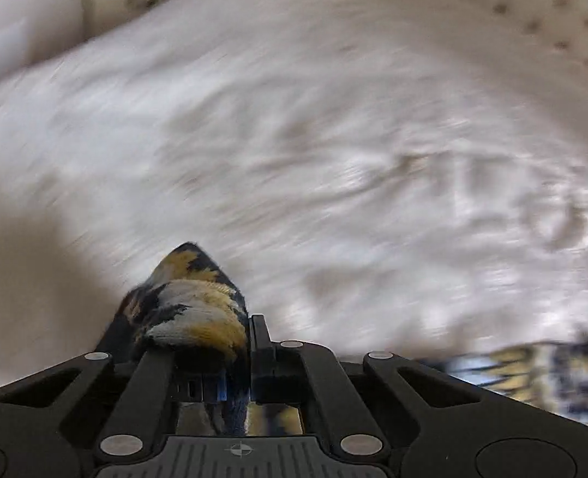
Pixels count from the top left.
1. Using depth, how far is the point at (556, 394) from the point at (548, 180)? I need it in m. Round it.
About 0.39 m.
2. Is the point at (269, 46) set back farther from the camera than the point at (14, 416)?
Yes.
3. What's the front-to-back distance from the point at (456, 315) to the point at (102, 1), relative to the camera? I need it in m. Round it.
About 0.81 m.
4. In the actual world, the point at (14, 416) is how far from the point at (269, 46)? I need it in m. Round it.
About 0.61 m.
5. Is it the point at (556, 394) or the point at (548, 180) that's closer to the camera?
The point at (556, 394).
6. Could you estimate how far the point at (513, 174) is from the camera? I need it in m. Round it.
About 0.51 m.
